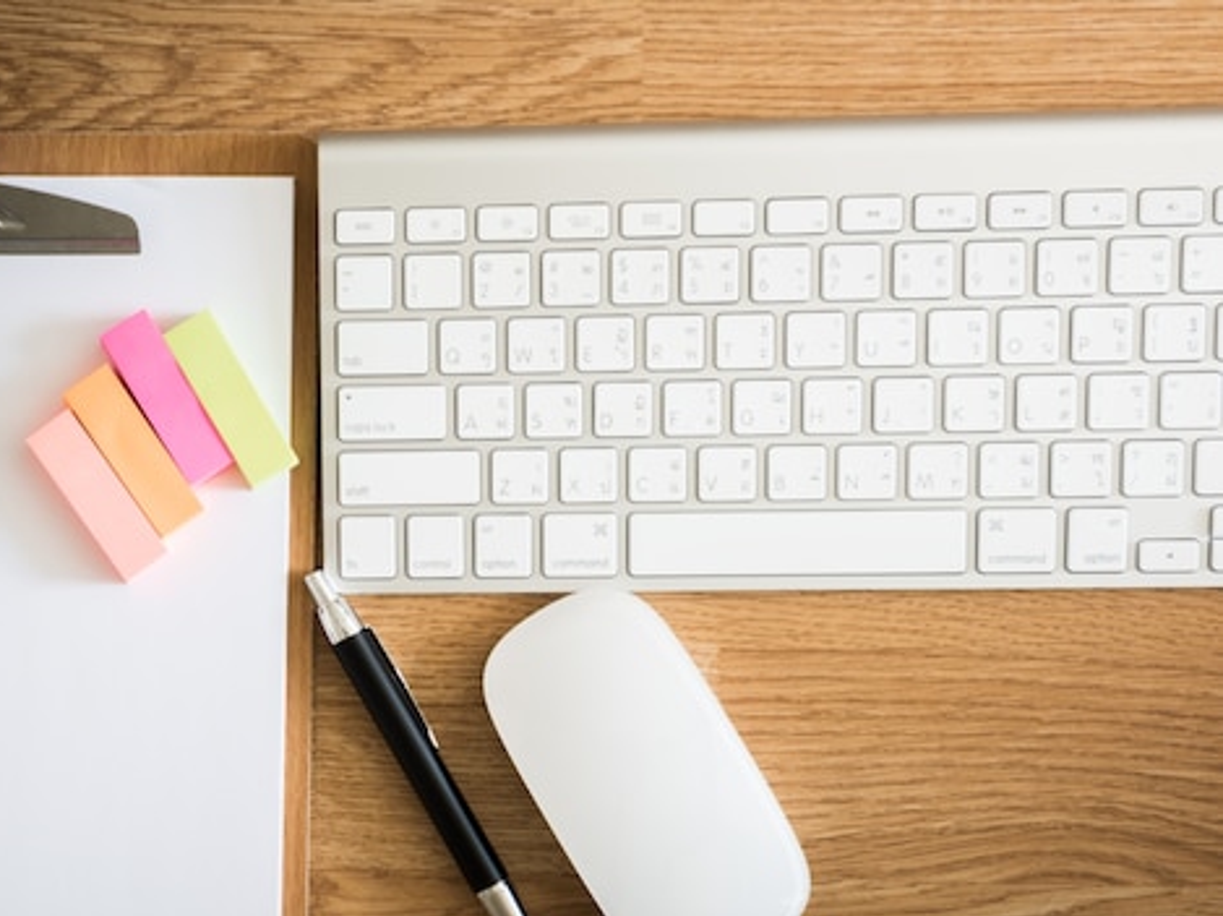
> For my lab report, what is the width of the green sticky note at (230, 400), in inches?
0.6 in
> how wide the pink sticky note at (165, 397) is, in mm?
16 mm
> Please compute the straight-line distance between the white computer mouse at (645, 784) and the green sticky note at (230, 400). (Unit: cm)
15.8 cm
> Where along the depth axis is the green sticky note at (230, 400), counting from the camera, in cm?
58.8 cm
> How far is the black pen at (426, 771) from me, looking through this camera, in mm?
579 mm
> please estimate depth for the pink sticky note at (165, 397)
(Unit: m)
0.587 m
